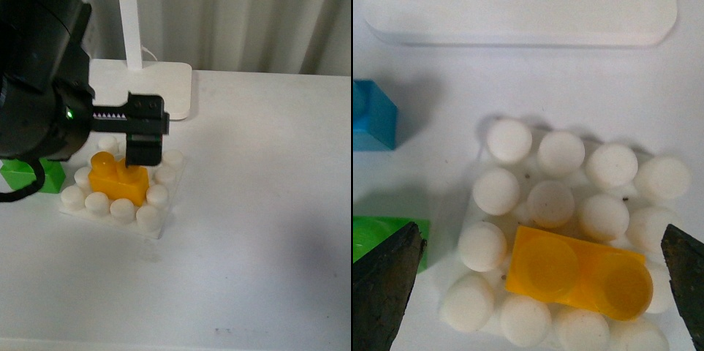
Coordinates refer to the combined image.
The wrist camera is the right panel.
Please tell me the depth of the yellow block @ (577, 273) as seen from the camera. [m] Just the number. 0.130
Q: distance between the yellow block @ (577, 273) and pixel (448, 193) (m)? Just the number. 0.097
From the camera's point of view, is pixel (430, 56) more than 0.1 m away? Yes.
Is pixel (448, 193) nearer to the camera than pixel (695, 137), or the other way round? pixel (448, 193)
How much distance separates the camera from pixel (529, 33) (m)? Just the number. 0.203
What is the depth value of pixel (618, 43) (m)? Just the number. 0.213
